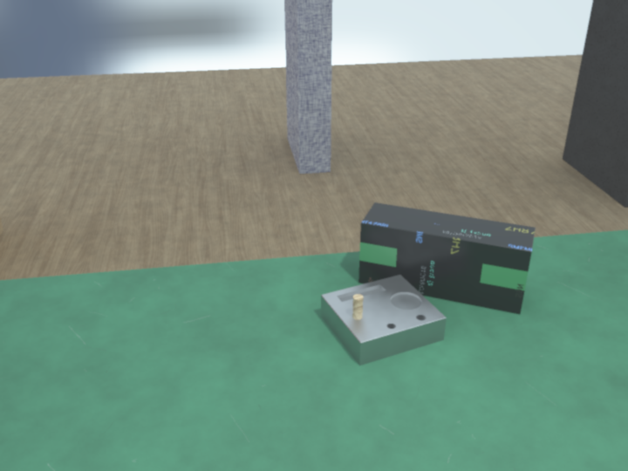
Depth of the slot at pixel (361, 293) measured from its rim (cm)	0.5 cm
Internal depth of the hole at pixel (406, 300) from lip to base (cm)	0.3 cm
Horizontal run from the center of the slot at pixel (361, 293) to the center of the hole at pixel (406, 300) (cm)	5.1 cm
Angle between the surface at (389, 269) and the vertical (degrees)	0°
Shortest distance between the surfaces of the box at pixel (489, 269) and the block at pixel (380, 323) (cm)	0.9 cm
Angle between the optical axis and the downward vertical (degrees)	61°
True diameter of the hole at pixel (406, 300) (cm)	3.4 cm
